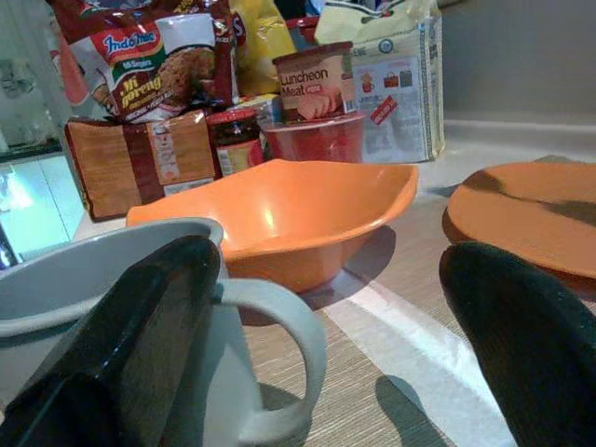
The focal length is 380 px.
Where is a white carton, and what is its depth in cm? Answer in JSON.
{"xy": [399, 92], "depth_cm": 48.2}
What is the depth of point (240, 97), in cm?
50.8
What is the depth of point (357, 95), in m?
0.508
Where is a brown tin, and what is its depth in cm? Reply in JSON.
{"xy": [313, 81], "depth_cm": 41.8}
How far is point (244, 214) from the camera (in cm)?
32.1
